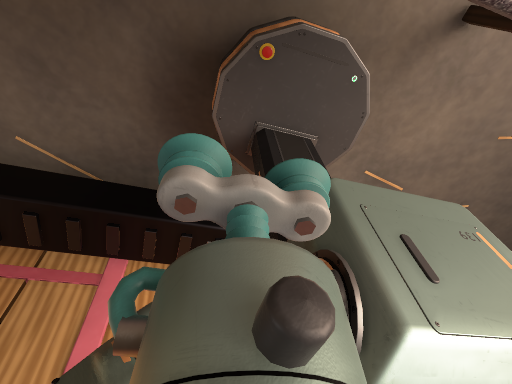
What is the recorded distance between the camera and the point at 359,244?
12.40 inches

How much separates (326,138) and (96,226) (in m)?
1.019

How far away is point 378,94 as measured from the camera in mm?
1265

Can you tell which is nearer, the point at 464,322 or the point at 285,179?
the point at 285,179

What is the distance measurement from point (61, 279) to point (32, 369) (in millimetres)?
365

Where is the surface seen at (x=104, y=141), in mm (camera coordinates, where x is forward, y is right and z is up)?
(1279, -672, 224)

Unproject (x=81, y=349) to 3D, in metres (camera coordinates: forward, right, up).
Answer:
(1.081, -0.654, -0.591)

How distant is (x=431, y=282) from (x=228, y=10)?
1.078 meters

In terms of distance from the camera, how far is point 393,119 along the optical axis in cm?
134.5

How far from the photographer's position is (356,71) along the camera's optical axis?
0.946 meters

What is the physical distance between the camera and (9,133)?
1.219 m

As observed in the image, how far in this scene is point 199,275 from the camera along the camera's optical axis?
0.062 meters

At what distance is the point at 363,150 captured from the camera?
4.698 ft

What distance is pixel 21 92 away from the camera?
1127 millimetres

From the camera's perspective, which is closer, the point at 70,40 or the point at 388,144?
the point at 70,40

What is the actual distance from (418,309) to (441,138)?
1454mm

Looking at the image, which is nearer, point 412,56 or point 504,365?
point 504,365

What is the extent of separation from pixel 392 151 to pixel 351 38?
603mm

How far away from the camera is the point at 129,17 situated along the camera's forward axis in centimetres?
101.3

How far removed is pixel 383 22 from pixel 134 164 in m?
1.207

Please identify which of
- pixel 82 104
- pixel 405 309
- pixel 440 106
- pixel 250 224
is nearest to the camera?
pixel 250 224

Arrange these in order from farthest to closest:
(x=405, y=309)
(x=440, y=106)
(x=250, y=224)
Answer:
(x=440, y=106) > (x=405, y=309) > (x=250, y=224)

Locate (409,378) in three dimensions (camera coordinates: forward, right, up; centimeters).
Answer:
(23.1, 12.3, -14.9)
